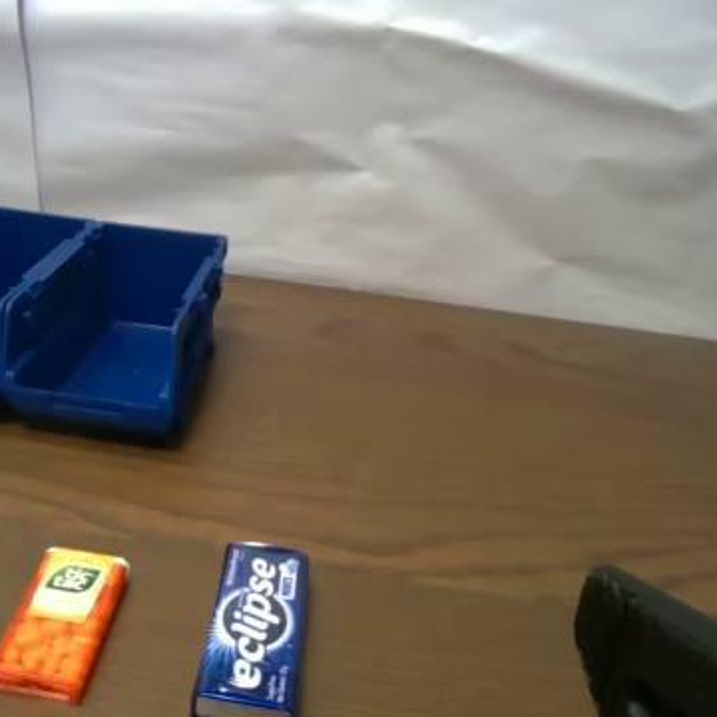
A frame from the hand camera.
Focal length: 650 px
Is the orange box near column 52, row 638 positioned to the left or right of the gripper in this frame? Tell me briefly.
Left for the orange box near column 52, row 638.
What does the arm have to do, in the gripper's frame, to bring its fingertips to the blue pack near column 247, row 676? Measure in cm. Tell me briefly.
The move is 1.1 centimetres to the left, 14.2 centimetres down and 8.4 centimetres forward.
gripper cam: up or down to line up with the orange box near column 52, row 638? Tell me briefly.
It's down.
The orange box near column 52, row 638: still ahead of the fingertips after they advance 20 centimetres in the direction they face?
no
